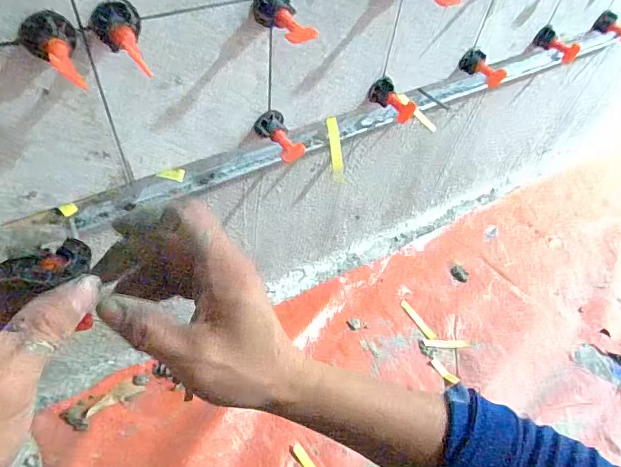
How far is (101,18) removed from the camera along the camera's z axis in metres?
0.307

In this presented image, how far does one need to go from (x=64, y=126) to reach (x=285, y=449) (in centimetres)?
51.0

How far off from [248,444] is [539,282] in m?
0.621

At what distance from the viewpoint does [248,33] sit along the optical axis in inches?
14.97

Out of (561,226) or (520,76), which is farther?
(561,226)

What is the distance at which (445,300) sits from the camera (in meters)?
0.816

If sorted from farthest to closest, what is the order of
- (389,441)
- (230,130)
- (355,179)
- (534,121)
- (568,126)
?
(568,126)
(534,121)
(355,179)
(230,130)
(389,441)

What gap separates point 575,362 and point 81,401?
803 millimetres

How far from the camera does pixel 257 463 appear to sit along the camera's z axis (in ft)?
2.022

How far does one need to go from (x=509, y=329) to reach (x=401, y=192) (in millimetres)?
308

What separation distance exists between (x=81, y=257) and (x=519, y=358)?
73.2 centimetres

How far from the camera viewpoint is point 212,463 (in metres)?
0.605

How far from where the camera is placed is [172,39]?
1.140 feet

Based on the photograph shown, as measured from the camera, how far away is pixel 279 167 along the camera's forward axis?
1.861ft

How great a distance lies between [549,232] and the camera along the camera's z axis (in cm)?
95.8

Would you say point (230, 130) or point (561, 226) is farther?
point (561, 226)

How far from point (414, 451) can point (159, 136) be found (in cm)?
32.8

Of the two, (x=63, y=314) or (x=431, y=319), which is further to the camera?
(x=431, y=319)

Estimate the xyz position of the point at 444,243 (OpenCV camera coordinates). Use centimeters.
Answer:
(27.5, 2.0, 90.4)

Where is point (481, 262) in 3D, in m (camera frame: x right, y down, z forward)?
(0.342, 0.057, 0.884)

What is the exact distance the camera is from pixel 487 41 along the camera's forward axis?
583 mm

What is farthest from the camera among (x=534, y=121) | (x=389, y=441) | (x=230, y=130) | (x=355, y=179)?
(x=534, y=121)

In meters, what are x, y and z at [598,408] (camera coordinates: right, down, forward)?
(0.465, 0.283, 0.712)
